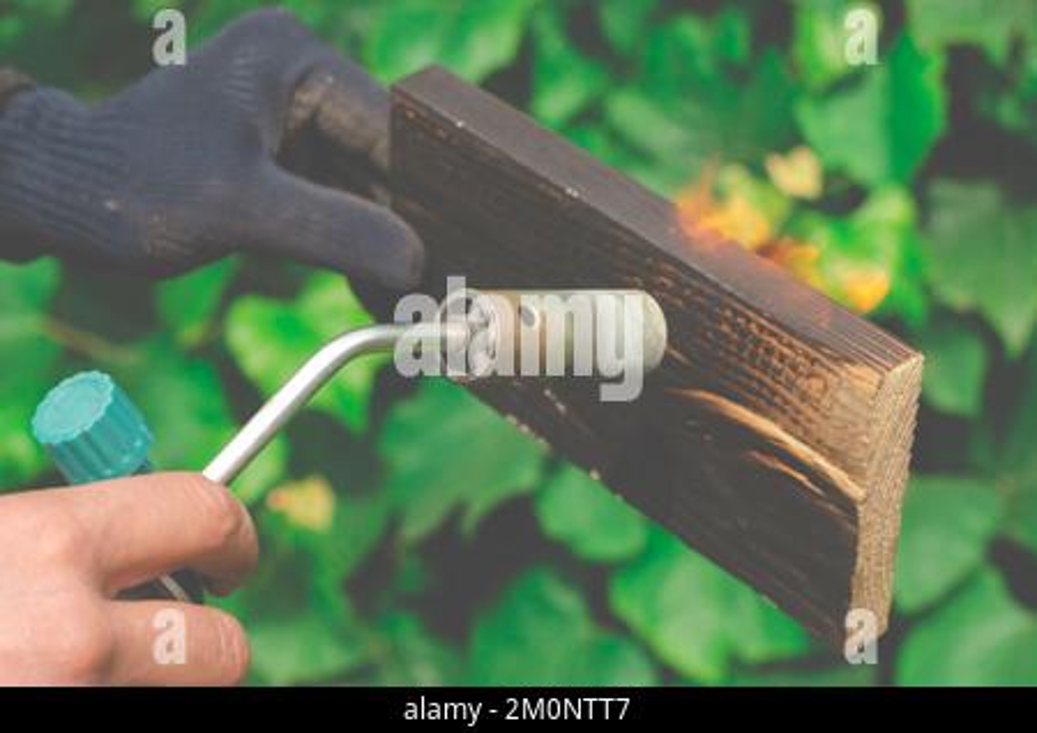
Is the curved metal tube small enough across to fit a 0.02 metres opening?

yes

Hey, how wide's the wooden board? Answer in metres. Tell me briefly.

0.10 metres or so.

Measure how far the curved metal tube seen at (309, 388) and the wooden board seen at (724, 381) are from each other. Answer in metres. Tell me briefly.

Straight line: 0.16 metres.

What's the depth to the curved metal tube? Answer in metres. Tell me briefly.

It's 0.97 metres away.

